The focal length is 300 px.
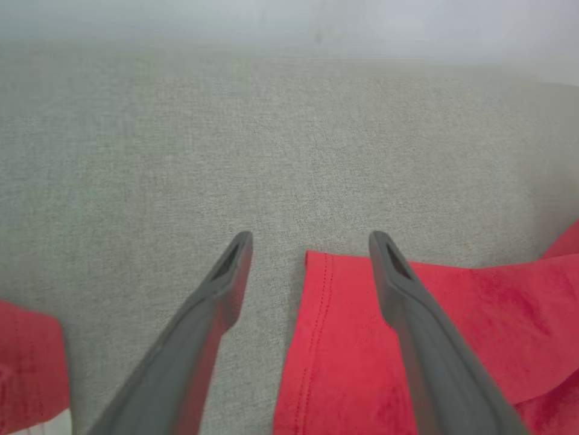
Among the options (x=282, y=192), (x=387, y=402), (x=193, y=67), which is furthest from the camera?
(x=193, y=67)

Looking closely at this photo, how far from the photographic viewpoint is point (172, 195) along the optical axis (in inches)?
7.54

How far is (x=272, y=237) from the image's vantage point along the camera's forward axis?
0.195 metres

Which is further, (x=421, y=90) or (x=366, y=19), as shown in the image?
(x=366, y=19)

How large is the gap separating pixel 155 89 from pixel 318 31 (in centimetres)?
30.2

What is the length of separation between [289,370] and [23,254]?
0.522 feet

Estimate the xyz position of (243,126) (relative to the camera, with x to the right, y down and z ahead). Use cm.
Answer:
(-3.5, -6.9, 22.5)

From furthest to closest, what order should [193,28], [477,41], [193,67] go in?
[477,41] → [193,28] → [193,67]

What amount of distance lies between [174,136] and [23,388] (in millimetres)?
157

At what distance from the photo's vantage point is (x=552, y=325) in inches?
7.10

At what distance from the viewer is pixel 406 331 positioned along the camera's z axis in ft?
0.231

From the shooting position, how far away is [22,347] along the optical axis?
135mm

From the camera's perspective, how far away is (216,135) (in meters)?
0.216

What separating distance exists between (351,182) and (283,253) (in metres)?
0.079

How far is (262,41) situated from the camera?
42.0cm

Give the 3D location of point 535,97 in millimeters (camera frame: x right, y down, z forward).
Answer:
(326, -159, 360)

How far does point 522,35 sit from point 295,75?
1.700ft

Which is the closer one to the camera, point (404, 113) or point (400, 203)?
point (400, 203)

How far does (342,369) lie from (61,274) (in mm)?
165

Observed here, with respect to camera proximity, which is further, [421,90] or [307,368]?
[421,90]

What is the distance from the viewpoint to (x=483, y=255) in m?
0.228

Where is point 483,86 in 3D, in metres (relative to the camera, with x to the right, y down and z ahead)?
(0.234, -0.159, 0.334)

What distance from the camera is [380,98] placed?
27.6cm
